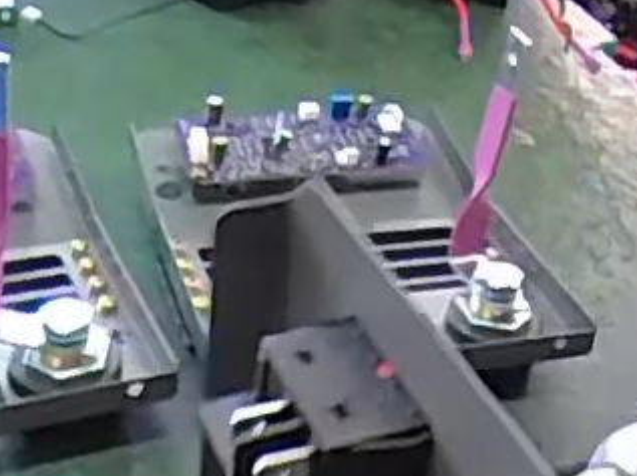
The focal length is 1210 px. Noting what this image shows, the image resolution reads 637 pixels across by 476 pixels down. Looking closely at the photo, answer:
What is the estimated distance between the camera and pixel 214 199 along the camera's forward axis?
1.762 feet

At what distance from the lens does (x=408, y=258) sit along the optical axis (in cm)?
53.5

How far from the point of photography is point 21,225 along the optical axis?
535mm

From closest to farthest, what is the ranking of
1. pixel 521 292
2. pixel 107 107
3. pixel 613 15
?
1. pixel 521 292
2. pixel 107 107
3. pixel 613 15

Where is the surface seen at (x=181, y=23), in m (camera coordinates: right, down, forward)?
(-0.080, -0.126, 0.708)

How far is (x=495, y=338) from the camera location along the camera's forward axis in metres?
0.47

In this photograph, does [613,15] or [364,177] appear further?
[613,15]

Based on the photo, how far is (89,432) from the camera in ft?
1.41

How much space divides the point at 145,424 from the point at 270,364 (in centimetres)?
24.6

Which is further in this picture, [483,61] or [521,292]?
[483,61]

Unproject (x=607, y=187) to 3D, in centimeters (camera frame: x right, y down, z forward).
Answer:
(15.0, -2.6, 62.1)

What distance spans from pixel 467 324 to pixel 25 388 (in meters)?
0.17

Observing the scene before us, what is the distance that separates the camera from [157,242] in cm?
52.3

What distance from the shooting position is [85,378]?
42.6cm

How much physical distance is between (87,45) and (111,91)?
0.04 meters

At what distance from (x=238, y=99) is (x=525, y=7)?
0.717 feet

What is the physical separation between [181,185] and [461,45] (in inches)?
10.13

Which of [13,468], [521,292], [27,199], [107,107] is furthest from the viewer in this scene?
[107,107]

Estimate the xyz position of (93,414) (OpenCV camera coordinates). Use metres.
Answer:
(-0.077, 0.061, 0.428)

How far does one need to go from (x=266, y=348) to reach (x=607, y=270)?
38.8 cm

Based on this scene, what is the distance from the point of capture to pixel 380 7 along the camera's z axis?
784 millimetres

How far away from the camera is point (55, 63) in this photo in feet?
2.24
